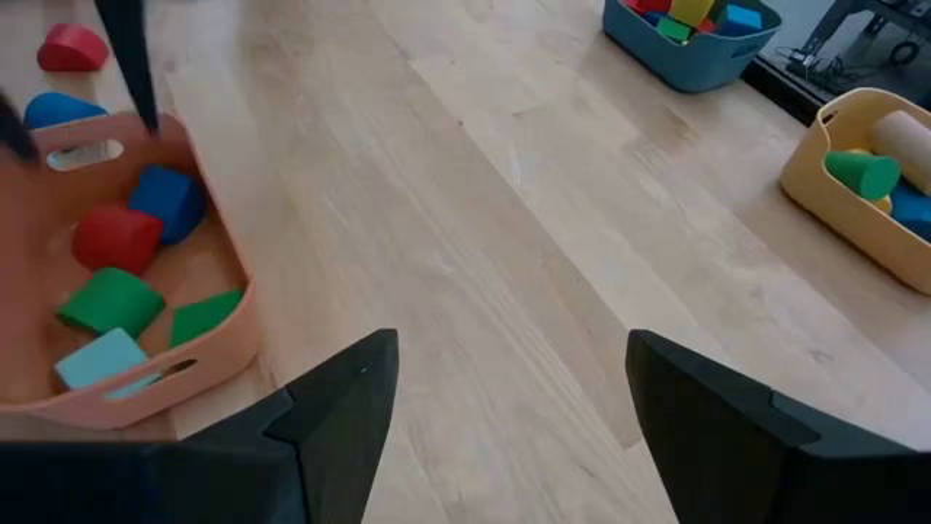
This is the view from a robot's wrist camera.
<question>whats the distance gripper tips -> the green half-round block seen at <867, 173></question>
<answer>33.3 cm</answer>
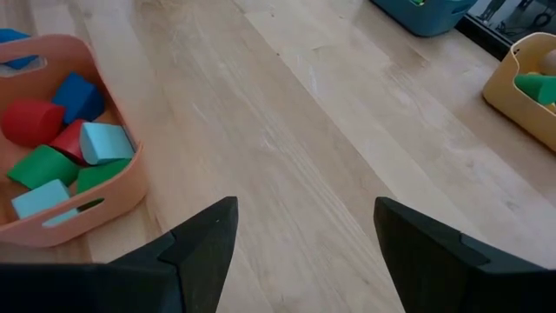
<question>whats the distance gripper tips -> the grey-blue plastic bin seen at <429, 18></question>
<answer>38.9 cm</answer>
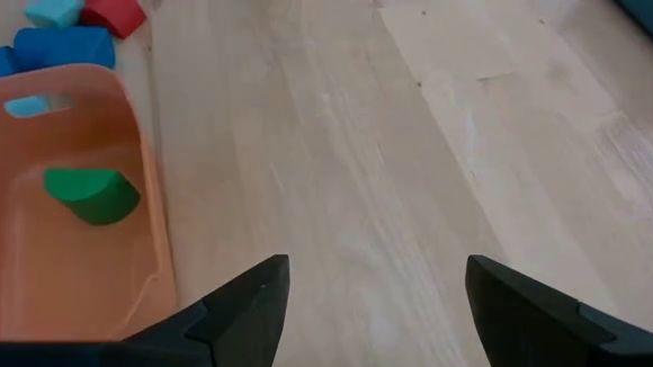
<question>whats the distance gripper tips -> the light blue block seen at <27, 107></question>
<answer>21.9 cm</answer>
